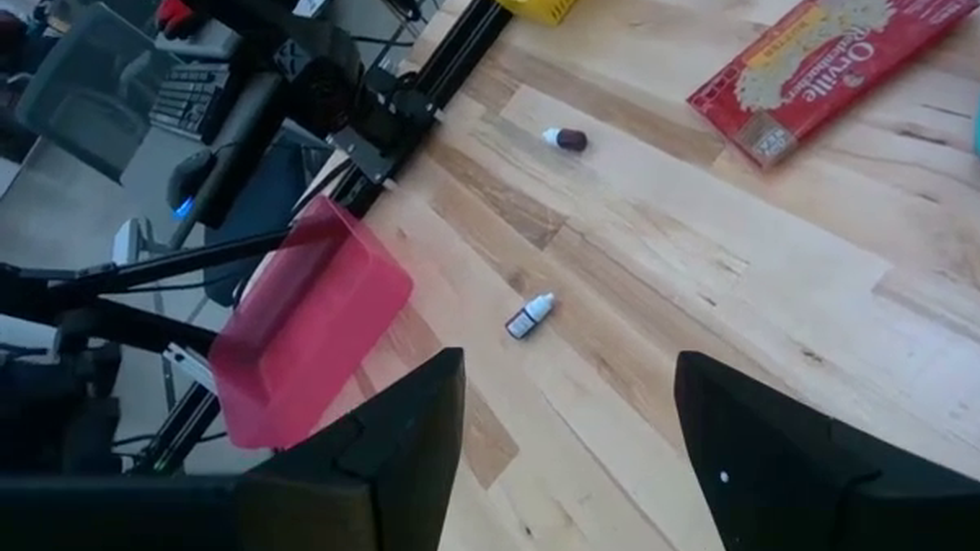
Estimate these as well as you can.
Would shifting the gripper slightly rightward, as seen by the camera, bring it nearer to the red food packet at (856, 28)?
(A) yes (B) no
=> (A) yes
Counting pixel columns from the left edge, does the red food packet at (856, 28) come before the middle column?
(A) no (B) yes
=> (A) no
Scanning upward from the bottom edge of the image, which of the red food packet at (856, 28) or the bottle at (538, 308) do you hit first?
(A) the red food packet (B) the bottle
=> (B) the bottle
